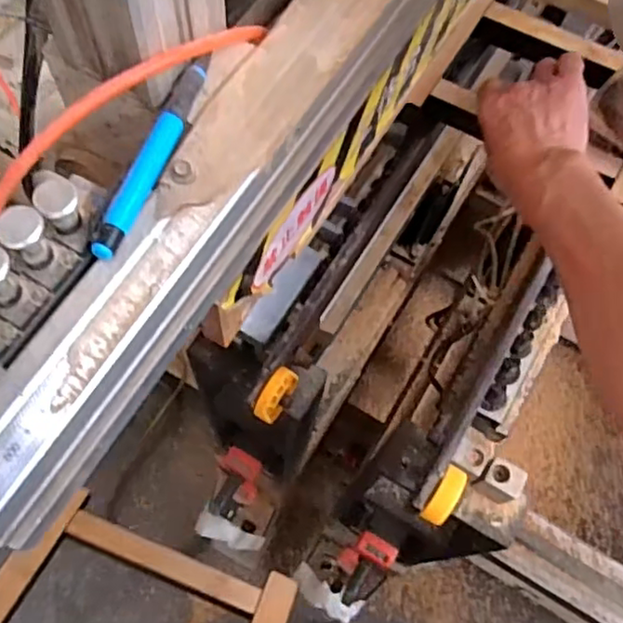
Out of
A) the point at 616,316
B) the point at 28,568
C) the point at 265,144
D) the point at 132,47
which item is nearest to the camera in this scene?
the point at 132,47

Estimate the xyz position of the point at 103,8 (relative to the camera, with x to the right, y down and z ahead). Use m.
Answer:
(-0.089, -0.128, 0.266)

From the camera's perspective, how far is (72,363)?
25.9 cm

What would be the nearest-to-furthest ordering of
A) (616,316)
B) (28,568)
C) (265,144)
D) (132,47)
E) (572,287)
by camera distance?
(132,47), (265,144), (616,316), (572,287), (28,568)

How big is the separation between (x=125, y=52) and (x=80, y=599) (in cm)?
137.6

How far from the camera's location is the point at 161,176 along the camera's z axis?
0.290 m

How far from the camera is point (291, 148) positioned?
0.343 meters

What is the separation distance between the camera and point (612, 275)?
0.382 m

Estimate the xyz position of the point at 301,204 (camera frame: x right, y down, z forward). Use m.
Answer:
(-0.008, -0.070, 0.422)

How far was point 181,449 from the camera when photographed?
4.840 ft

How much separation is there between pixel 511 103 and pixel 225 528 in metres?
0.749

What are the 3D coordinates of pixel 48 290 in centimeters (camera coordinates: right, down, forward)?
(-11.3, -0.9, 26.4)

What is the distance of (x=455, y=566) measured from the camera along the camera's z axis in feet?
4.655

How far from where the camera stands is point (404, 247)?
1029 millimetres

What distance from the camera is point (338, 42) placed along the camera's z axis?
33.4 cm

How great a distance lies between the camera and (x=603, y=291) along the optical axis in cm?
38.3

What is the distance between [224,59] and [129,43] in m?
0.061

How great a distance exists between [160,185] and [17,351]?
0.317 feet

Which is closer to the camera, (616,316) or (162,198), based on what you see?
(162,198)

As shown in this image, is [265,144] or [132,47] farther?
[265,144]

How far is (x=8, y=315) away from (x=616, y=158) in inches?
20.95

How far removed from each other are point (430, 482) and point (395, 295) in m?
0.611
